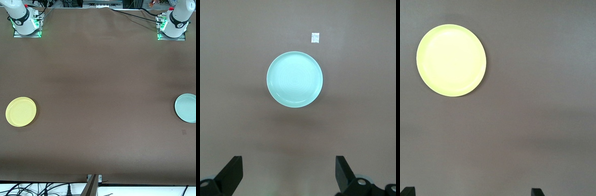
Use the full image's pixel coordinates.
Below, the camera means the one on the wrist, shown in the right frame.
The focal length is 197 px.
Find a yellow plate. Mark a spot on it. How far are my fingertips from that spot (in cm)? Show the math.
Where the fingertips would meet: pixel (475, 193), depth ≈ 16.4 cm
Yellow plate: pixel (451, 60), depth ≈ 53.6 cm
Ahead = object depth - fingertip depth = 53.6 - 16.4 = 37.2 cm
Right of the fingertips ≈ -9.1 cm
Down from the fingertips ≈ -22.8 cm
Distance = √(ahead² + right² + down²) = √(37.2² + (-9.1)² + (-22.8)²) = 44.6 cm
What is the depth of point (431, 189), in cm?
66.5
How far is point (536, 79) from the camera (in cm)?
55.5
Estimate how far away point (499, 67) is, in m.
0.544
